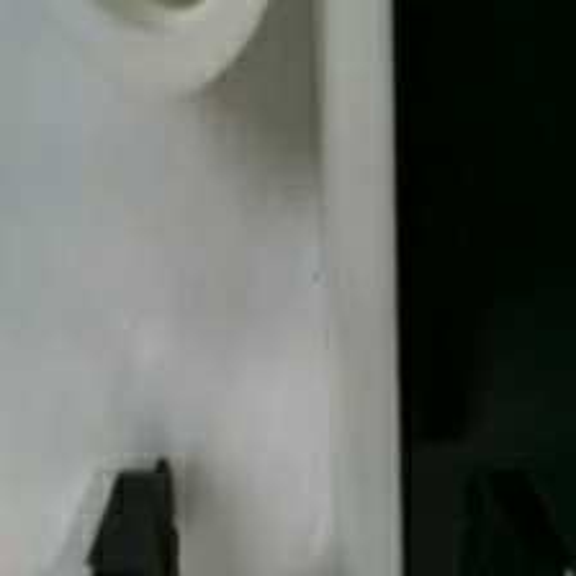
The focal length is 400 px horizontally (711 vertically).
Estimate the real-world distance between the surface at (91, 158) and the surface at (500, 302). 0.085 m.
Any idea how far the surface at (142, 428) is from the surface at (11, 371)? 0.026 m.
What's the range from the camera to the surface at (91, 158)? 0.074 m.
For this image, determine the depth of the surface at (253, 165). 0.076 m.
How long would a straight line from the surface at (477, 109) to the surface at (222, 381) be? 0.060 m.
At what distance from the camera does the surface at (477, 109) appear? 0.081 m.
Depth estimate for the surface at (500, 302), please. 0.089 m.
